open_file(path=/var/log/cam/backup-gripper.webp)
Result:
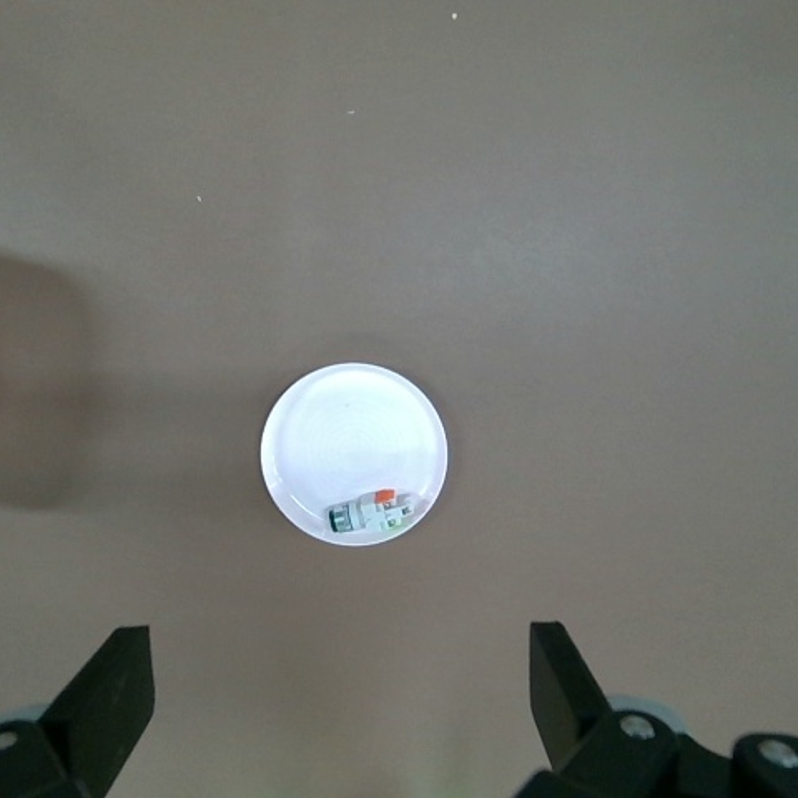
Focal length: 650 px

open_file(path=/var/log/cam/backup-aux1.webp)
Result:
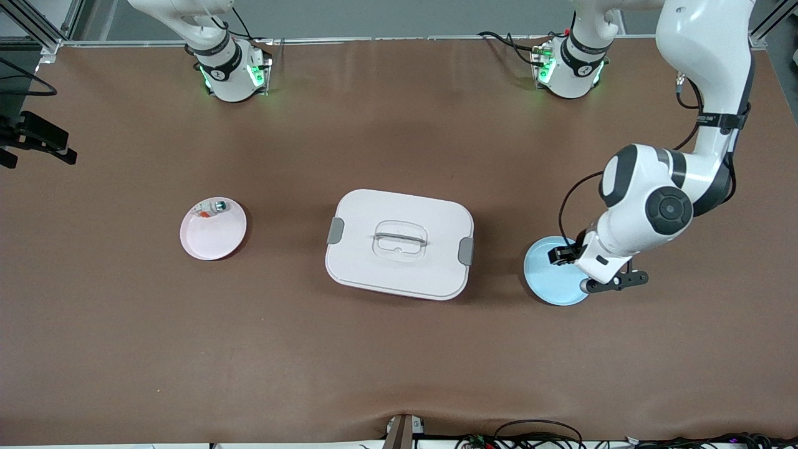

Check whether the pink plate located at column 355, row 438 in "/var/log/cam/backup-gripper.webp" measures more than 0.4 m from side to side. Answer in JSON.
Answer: {"value": false}
